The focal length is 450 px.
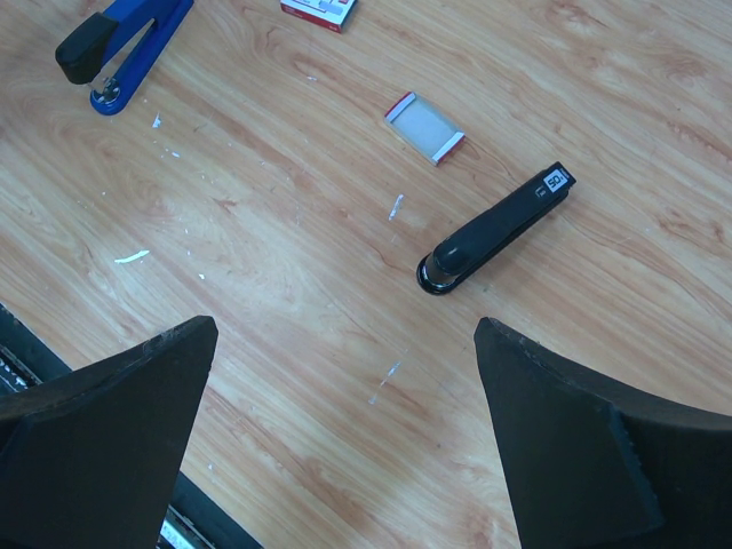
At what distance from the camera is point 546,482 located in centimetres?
9.6

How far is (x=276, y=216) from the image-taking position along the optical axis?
41.1 centimetres

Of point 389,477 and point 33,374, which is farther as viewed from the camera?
point 33,374

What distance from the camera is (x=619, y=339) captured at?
0.368 metres

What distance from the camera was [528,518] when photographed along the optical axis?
10.5 cm

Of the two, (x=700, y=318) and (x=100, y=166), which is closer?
(x=700, y=318)

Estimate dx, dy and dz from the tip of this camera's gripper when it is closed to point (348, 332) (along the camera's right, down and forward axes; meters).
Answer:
(-0.006, 0.033, 0.237)

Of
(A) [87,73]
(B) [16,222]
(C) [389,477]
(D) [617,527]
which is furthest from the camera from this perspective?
(B) [16,222]

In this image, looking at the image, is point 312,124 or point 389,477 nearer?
point 389,477

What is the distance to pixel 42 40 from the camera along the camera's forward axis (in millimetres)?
468

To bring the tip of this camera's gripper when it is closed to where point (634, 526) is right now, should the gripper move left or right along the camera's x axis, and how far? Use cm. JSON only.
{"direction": "right", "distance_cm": 4.9}

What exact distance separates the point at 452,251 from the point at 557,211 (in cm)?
12.6

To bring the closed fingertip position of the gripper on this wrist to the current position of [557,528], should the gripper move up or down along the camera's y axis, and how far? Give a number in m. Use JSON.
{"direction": "down", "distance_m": 0.034}

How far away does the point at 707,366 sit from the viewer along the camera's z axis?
35.9 centimetres

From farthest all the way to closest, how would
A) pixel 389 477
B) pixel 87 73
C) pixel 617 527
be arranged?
pixel 87 73 → pixel 389 477 → pixel 617 527

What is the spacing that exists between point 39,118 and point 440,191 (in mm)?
413

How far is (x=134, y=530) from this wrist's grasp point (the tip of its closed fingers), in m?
0.078

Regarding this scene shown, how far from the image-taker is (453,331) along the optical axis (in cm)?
38.0

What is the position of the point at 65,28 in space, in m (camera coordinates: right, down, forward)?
(-0.316, -0.260, 0.469)

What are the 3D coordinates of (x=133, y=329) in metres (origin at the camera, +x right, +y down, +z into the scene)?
(-0.208, 0.053, 0.400)

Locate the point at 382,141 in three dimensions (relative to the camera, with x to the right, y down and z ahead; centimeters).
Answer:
(1.9, -12.2, 41.7)

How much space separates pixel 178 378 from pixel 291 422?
0.270 m

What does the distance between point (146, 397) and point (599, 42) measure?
1.598ft

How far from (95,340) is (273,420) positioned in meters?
0.181

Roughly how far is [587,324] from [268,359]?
27.3cm

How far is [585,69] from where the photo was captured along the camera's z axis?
0.416 m

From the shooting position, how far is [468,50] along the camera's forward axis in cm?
42.8
